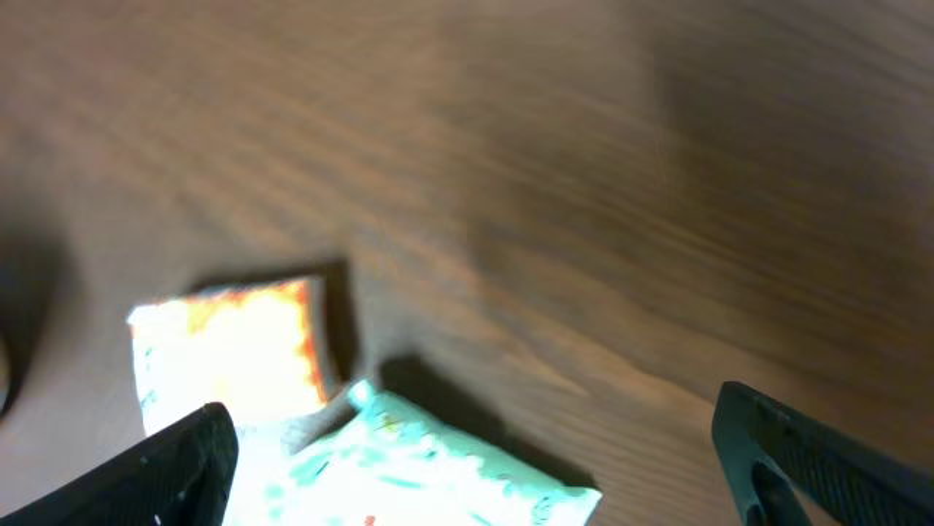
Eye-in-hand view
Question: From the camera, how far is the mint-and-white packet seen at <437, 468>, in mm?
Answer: Its depth is about 186 millimeters.

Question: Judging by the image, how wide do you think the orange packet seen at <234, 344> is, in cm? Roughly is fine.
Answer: Around 7 centimeters across.

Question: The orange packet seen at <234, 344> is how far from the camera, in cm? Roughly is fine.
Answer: It's roughly 18 centimeters from the lens.

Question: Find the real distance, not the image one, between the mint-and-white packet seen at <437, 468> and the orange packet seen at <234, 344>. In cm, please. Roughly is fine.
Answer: roughly 9 centimeters

